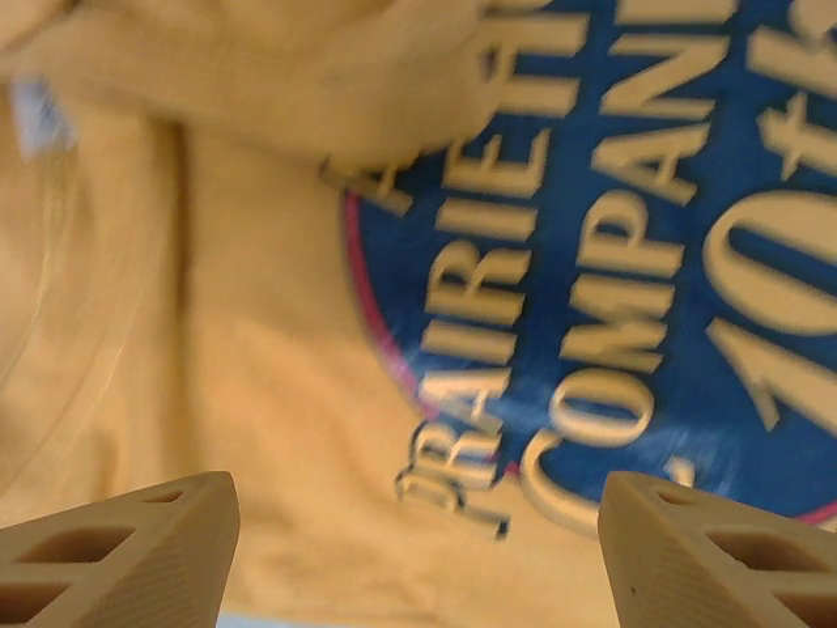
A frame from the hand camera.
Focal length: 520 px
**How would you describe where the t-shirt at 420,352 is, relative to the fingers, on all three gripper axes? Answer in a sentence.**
My fingers reach the t-shirt at 420,352 once I move 0.0 cm to the right, 0.3 cm up and 4.6 cm forward.

